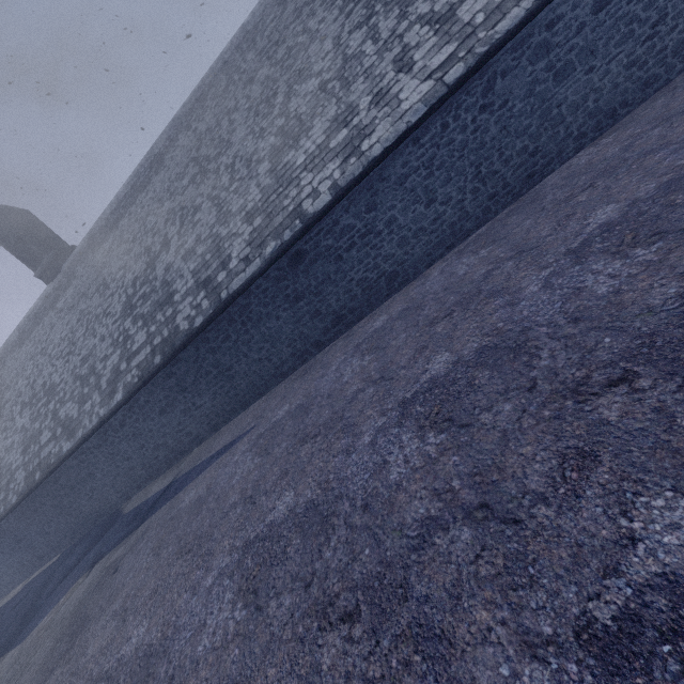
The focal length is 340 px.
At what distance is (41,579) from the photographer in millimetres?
13977

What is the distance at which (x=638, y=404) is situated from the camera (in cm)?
283

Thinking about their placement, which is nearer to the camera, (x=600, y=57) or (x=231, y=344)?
(x=600, y=57)

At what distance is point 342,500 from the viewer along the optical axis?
454cm

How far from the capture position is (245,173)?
32.8ft

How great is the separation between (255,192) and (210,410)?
6940 millimetres

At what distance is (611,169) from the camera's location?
19.6 ft

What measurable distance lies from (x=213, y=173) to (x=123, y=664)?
11.9m

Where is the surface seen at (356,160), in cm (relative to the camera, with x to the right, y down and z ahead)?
(33, -418, 789)

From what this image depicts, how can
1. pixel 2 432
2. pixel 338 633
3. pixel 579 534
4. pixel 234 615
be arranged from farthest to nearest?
1. pixel 2 432
2. pixel 234 615
3. pixel 338 633
4. pixel 579 534

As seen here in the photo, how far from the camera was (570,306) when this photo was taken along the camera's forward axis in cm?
423

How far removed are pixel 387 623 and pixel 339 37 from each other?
12117mm

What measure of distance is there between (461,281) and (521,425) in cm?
406

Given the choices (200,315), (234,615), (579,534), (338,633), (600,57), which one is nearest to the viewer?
(579,534)

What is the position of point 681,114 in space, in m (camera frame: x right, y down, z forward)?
(5.65, -3.78, 5.69)

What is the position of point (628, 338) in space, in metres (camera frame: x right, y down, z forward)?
(2.80, -0.04, 3.34)

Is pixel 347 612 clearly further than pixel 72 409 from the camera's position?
No

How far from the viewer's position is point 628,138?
6.38m

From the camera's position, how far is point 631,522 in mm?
2314

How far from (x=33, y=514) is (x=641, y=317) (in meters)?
20.4

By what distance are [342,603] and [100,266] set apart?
16.1m

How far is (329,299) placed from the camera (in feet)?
30.7

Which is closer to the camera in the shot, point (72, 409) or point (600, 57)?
point (600, 57)
